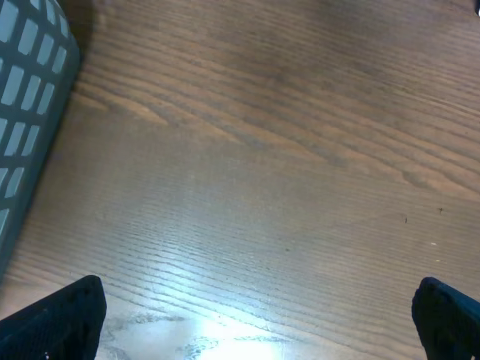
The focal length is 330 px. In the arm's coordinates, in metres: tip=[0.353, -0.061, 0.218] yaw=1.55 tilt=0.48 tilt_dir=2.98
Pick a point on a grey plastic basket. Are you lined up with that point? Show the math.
Grey plastic basket: pixel (7, 54)
Going straight down, the gripper lands at: (239, 218)
Offset right in the picture ≈ -0.149 m
Offset up in the picture ≈ 0.114 m
Picture right, in the arm's axes = (cos(yaw), sin(yaw)) = (cos(1.55), sin(1.55)) = (0.021, 1.000)
Picture up, in the arm's axes = (-sin(yaw), cos(yaw)) = (-1.000, 0.021)
Move = offset right * picture right + offset up * picture up = -0.149 * (0.021, 1.000) + 0.114 * (-1.000, 0.021) = (-0.117, -0.147) m
Goal = tip + move = (0.353, -0.061) + (-0.117, -0.147) = (0.236, -0.208) m
Distance to move = sqrt((-0.117)^2 + (-0.147)^2) = 0.188 m
Lined up (within 0.02 m)? 0.188 >= 0.02, so no
